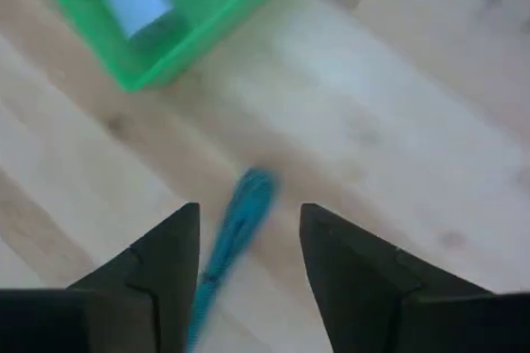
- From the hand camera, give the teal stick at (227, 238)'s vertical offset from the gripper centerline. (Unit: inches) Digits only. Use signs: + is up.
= -3.6
